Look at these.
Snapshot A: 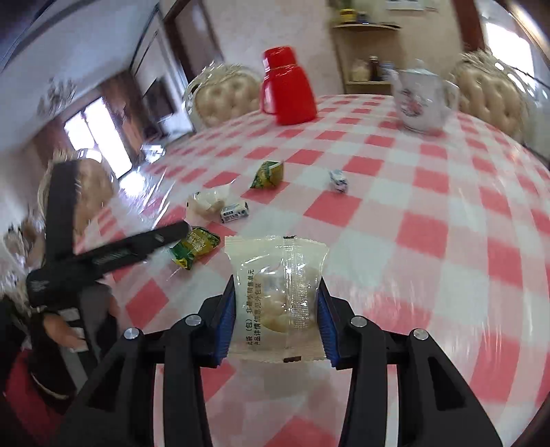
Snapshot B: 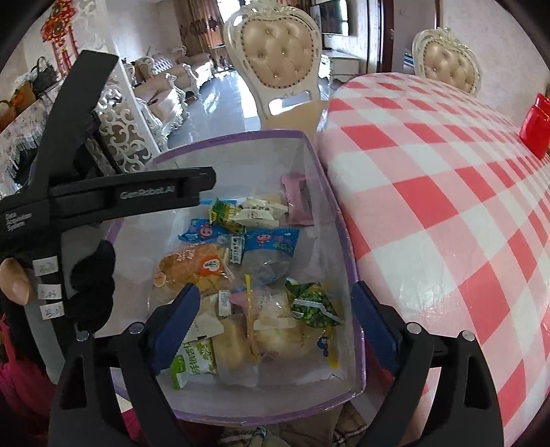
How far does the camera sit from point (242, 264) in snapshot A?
0.114 metres
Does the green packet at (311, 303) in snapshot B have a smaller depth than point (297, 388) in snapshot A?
nope
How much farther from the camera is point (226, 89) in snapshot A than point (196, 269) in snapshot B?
0.837 metres
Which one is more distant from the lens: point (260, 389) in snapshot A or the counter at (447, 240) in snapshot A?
the counter at (447, 240) in snapshot A
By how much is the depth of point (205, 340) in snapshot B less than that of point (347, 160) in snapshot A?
0.119 metres
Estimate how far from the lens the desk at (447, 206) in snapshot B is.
0.156 metres
